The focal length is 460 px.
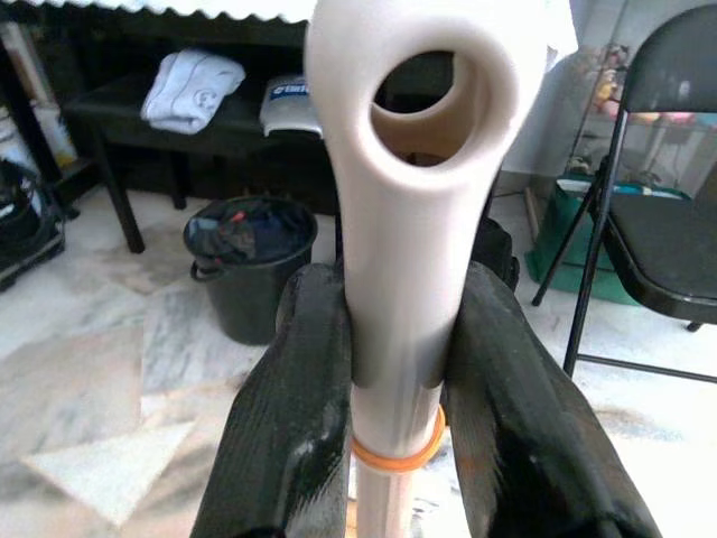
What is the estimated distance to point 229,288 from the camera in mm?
1026

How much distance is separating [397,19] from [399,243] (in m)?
0.03

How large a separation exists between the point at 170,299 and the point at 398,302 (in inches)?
48.43

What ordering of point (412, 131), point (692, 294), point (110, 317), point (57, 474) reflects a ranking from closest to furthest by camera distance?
point (412, 131) < point (692, 294) < point (57, 474) < point (110, 317)

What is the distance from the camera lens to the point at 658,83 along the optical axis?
85.3 centimetres

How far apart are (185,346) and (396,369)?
42.89 inches

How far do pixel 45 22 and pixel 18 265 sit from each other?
591 millimetres

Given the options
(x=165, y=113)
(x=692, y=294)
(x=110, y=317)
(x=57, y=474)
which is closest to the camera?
(x=692, y=294)

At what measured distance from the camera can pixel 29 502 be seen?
80.8cm

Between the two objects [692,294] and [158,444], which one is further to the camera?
[158,444]

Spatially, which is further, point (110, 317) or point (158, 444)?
point (110, 317)

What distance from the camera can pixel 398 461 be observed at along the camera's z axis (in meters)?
0.11

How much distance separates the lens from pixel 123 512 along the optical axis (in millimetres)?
803

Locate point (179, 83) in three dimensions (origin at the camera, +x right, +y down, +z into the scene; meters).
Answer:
(-0.402, -0.406, 1.010)

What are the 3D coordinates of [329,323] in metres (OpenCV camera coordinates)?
(-0.005, 0.009, 0.077)

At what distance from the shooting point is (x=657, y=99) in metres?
0.86

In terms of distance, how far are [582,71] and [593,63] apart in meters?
0.03

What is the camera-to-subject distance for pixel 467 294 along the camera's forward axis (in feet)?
0.28

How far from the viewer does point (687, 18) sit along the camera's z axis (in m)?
0.83

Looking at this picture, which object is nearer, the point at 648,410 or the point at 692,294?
the point at 692,294

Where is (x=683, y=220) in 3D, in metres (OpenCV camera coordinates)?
(0.643, -0.093, 0.910)

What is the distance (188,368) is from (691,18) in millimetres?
1211

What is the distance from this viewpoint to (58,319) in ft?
3.66
